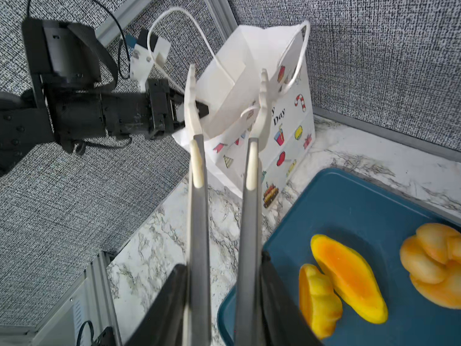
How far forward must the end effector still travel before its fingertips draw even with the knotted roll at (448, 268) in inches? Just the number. 4.9
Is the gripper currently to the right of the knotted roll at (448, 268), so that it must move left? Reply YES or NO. NO
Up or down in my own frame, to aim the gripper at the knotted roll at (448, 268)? down
